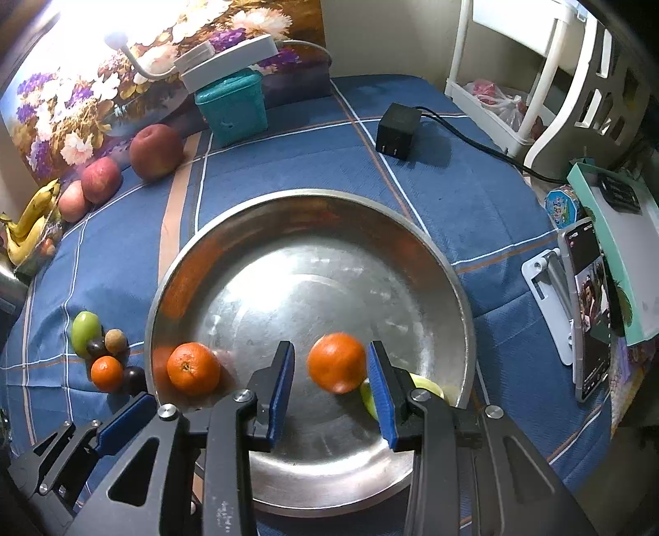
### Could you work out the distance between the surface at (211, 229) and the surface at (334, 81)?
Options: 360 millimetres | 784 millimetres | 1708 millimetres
360 millimetres

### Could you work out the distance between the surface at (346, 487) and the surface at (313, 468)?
29 millimetres

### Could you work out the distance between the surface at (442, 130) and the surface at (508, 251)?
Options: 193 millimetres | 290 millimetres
193 millimetres

